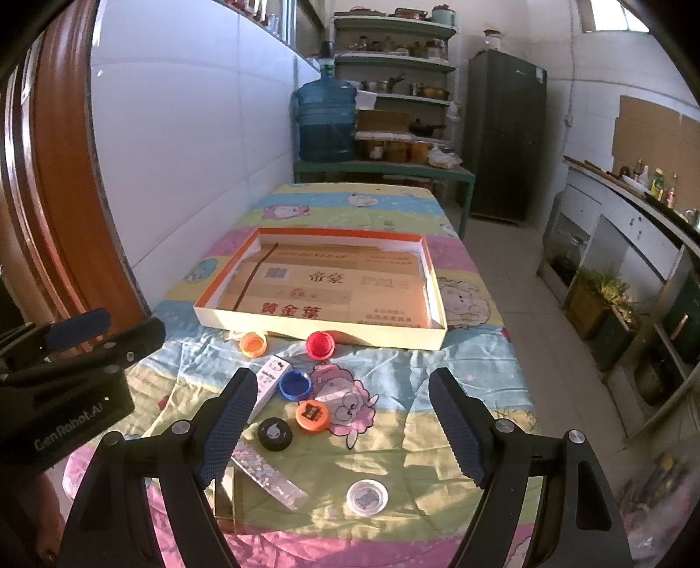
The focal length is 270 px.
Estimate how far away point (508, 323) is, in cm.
105.8
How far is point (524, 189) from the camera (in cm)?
176.2
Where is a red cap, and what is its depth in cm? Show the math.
Position in the image: (320, 345)
Edges: (305, 346), (335, 346)
Size in the image = 335 - 305 = 30 px
Real size: about 3.2 cm
Depth = focal length * real size / size in the image = 270 * 3.2 / 30 = 28.8 cm
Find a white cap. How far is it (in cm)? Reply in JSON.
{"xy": [366, 497], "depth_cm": 16.9}
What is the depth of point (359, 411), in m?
0.234
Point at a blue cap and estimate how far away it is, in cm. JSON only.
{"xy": [295, 385], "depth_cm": 25.3}
